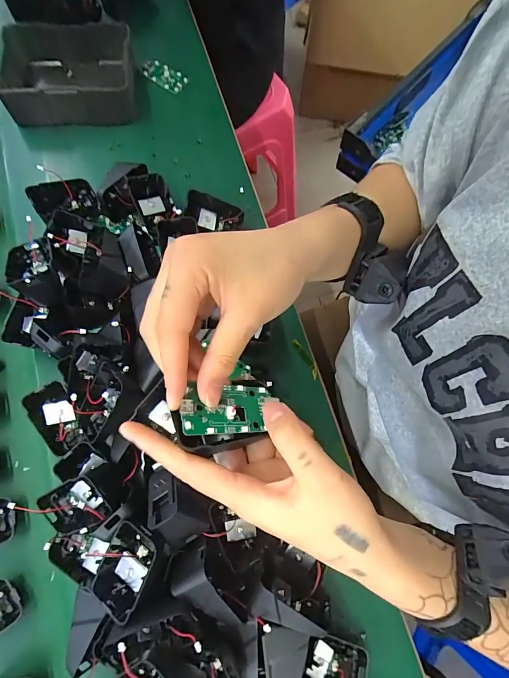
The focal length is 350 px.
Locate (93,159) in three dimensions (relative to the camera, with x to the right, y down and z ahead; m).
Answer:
(-0.216, -0.231, 0.490)

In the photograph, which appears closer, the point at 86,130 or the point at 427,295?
the point at 427,295

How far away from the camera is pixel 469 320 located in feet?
0.74

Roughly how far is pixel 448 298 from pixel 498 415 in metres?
0.08

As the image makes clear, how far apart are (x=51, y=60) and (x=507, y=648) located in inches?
31.65

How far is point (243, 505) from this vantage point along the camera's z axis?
18.7 cm

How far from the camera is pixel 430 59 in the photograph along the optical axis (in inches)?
31.36

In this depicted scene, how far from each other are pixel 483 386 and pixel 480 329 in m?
0.04

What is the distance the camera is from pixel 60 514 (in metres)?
0.29

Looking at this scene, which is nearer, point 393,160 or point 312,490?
point 312,490

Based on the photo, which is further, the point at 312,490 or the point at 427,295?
the point at 427,295

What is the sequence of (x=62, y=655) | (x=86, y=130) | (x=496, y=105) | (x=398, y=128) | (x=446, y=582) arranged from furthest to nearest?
(x=398, y=128) > (x=86, y=130) > (x=62, y=655) > (x=496, y=105) > (x=446, y=582)

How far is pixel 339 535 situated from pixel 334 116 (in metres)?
1.62

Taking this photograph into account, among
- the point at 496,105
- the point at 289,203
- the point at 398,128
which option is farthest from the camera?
the point at 289,203

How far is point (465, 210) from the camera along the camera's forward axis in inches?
9.24

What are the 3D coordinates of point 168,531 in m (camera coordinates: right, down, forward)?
(-0.070, 0.158, 0.262)

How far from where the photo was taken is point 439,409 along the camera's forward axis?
25.9cm

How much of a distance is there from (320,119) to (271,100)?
2.288 ft

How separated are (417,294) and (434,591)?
192mm

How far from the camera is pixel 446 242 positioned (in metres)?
0.24

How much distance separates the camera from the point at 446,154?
0.28 meters

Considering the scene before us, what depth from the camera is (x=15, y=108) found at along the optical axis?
471mm

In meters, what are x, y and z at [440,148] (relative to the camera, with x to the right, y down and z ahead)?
(0.134, -0.134, 0.282)
